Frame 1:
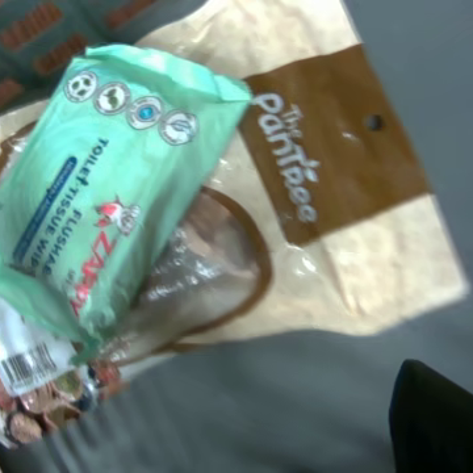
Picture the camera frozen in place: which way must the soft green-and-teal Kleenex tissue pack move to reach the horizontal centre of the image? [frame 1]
right

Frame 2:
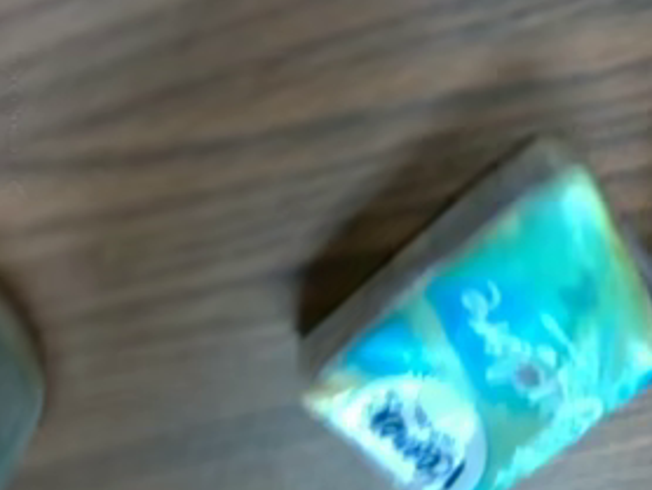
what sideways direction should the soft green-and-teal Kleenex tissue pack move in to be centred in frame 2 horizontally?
left

